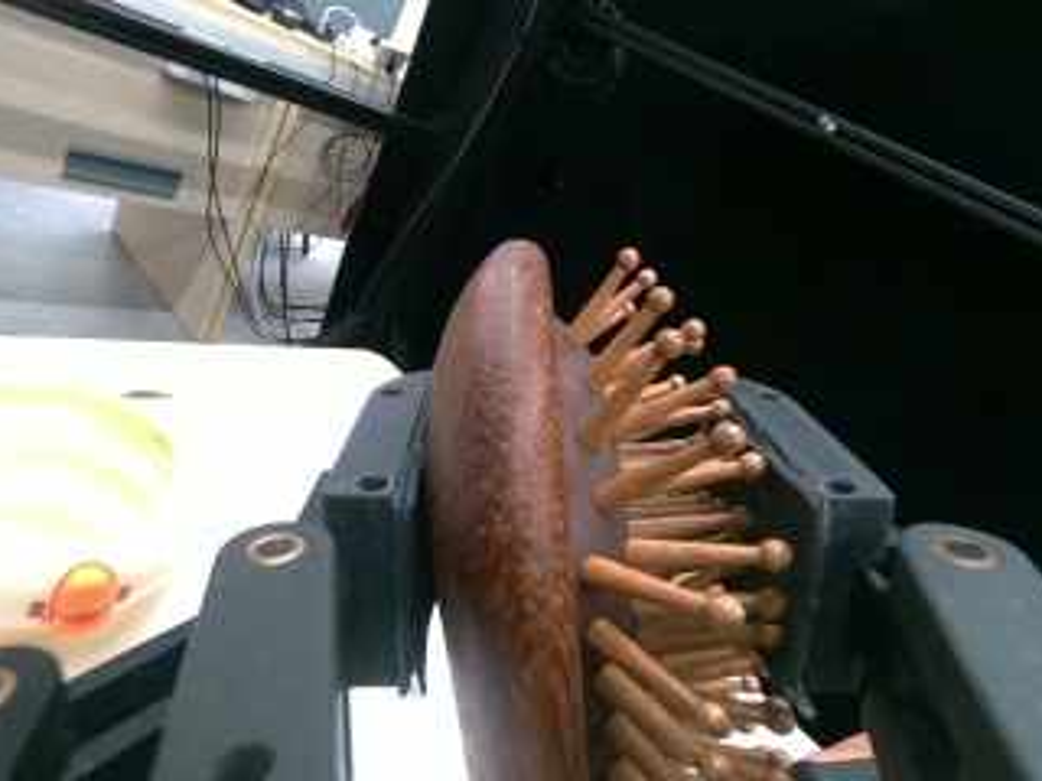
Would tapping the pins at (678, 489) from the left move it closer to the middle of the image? No
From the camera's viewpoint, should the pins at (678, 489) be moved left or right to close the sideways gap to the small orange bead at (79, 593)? Left
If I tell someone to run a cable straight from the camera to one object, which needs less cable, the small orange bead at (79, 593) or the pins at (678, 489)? The pins
